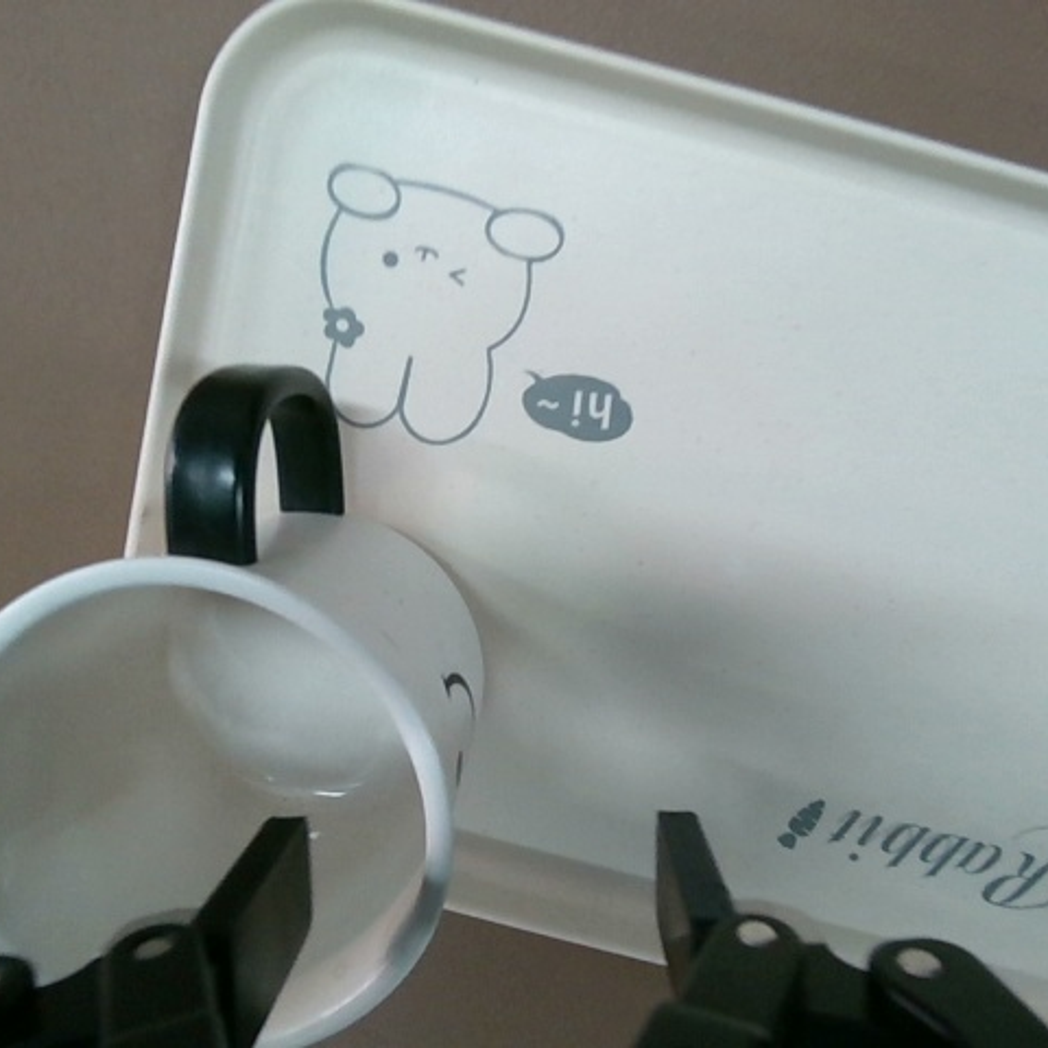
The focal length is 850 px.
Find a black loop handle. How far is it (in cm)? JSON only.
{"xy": [252, 437], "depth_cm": 15.2}
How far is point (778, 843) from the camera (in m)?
0.24
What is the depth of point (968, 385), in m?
0.21
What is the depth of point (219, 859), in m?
0.20
